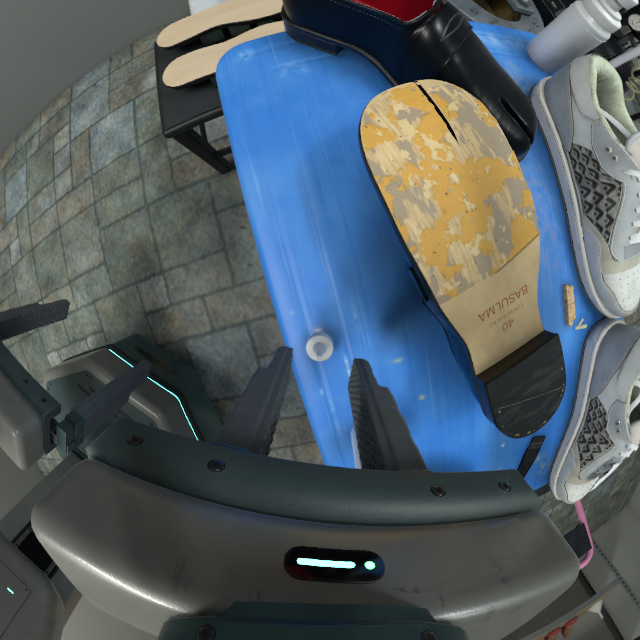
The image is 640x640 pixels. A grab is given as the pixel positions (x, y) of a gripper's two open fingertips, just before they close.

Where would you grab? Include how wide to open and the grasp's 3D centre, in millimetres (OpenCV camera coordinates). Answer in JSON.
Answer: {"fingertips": [[557, 314], [576, 299]], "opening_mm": 38, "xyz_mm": [277, -15, 245]}

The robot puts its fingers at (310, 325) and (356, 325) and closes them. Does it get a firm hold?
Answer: No

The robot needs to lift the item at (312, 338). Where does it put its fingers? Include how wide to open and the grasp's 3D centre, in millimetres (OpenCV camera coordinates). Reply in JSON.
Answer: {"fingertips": [[294, 345], [345, 348]], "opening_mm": 44, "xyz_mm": [0, 23, 250]}

